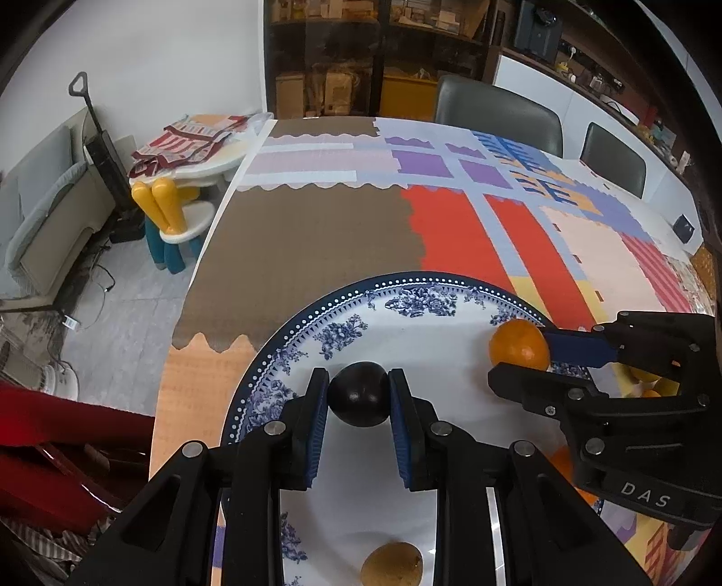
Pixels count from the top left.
Question: In this image, which is closer: the spot at pixel [442, 429] or the spot at pixel [379, 372]?
(1) the spot at pixel [379, 372] (2) the spot at pixel [442, 429]
Answer: (2) the spot at pixel [442, 429]

Question: Report the depth value at the spot at pixel [474, 242].
(1) 8.4 in (2) 23.1 in (3) 16.5 in (4) 11.8 in
Answer: (1) 8.4 in

Question: Guess how far the spot at pixel [308, 210] is from the lens.
(1) 19.0 in (2) 89.3 in (3) 41.2 in (4) 8.7 in
Answer: (4) 8.7 in

Question: Compute the norm of the vector from the spot at pixel [474, 242] to the spot at pixel [347, 76].
(1) 5.0 in (2) 20.5 in (3) 41.6 in (4) 10.1 in
Answer: (3) 41.6 in

